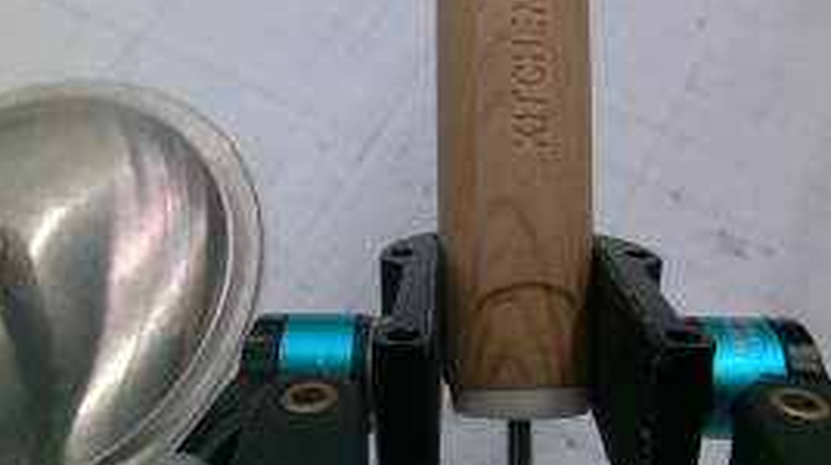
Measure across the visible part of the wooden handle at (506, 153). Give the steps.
True size ≈ 1.9 cm
Endpoints: (441, 153), (590, 153)
Size in the image = 590 - 441 = 149 px
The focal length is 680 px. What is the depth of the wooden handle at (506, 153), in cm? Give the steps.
Distance from the camera = focal length · true size / size in the image = 680 · 1.9 / 149 = 8.7 cm
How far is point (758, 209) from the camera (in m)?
0.197
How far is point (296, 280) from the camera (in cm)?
19.6
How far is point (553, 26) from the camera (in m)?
0.086
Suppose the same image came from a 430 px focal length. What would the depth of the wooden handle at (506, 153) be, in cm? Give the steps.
Distance from the camera = focal length · true size / size in the image = 430 · 1.9 / 149 = 5.5 cm
